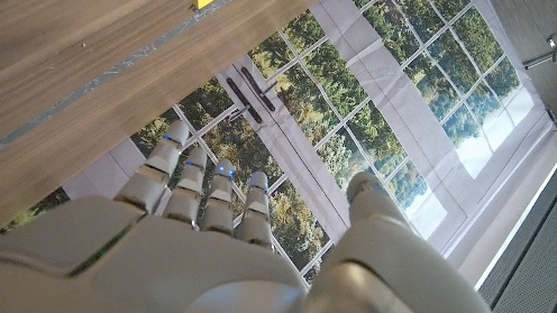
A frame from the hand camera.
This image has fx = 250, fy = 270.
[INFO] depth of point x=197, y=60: 436 mm
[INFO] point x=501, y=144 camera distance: 895 mm
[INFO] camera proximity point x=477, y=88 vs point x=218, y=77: point x=218, y=77
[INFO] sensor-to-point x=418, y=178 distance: 756 mm
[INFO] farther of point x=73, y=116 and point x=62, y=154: point x=62, y=154
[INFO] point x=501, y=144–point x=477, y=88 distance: 189 mm
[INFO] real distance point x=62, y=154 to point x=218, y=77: 345 mm
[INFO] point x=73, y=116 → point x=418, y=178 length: 809 mm
